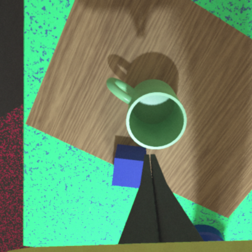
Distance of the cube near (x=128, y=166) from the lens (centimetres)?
33.0 cm
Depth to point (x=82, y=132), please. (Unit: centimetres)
36.3 cm
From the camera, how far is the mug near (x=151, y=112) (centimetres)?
34.3 cm
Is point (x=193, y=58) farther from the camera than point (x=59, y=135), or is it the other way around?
point (x=59, y=135)
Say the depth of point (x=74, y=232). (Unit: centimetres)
43.3 cm
